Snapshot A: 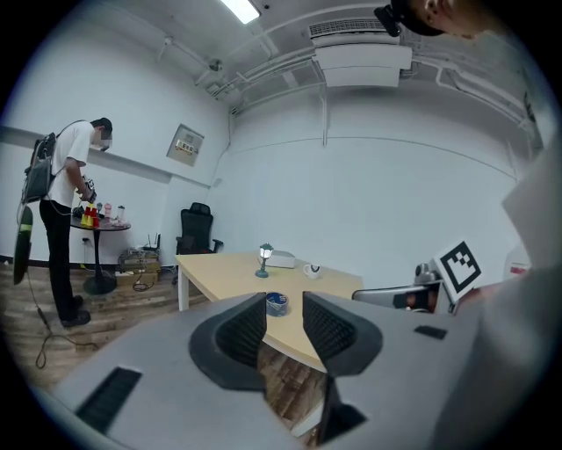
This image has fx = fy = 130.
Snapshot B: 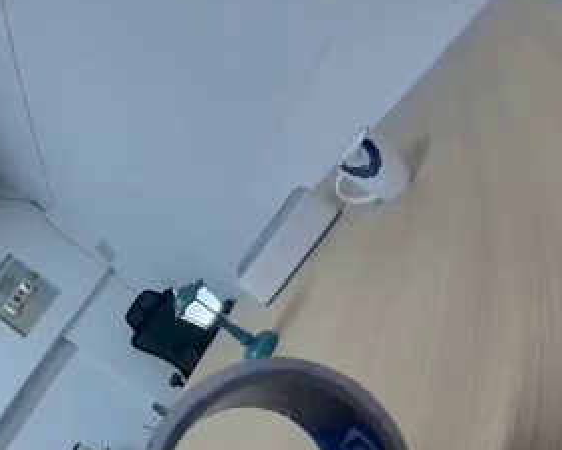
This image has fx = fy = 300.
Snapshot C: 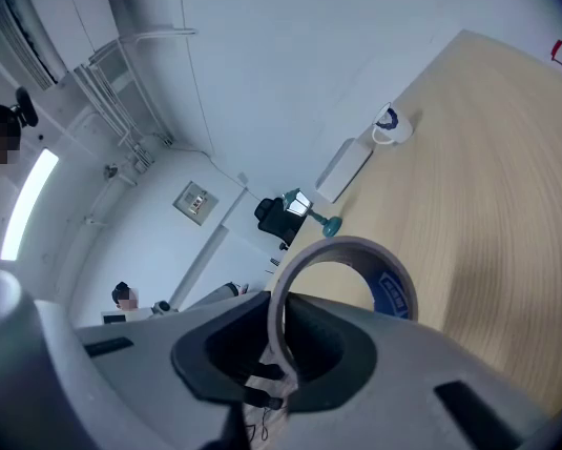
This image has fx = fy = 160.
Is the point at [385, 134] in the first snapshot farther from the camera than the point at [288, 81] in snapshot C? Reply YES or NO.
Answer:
YES
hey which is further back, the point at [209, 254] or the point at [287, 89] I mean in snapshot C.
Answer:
the point at [209, 254]
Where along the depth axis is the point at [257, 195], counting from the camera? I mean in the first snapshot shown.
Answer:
approximately 1.69m
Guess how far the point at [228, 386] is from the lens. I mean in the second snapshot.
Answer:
approximately 0.09m
